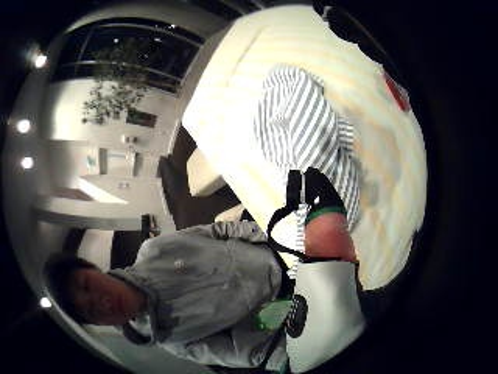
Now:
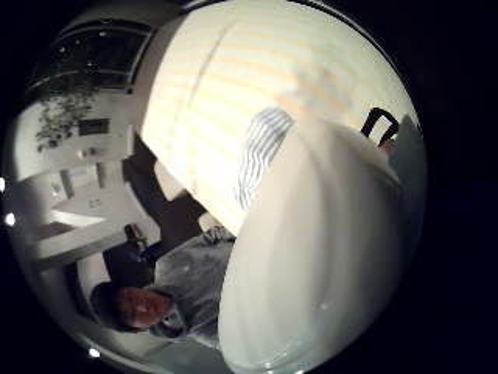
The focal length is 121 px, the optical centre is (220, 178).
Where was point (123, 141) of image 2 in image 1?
[166, 139]
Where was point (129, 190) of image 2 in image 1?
[159, 186]
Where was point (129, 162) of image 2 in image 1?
[166, 161]
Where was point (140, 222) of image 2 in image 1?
[160, 216]
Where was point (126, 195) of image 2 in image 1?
[155, 189]
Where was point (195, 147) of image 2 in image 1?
[226, 115]
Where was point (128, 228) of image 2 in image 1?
[146, 217]
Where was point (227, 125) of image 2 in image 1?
[258, 90]
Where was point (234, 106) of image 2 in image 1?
[265, 76]
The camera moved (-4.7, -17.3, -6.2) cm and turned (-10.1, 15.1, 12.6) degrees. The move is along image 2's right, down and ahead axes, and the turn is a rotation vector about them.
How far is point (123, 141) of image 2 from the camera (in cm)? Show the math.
Match in image 1: (166, 139)
Lens distortion: too large to triangulate
Estimated depth ≈ 224.8 cm
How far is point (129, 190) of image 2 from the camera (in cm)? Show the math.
Match in image 1: (159, 186)
Lens distortion: too large to triangulate
Estimated depth ≈ 286.5 cm
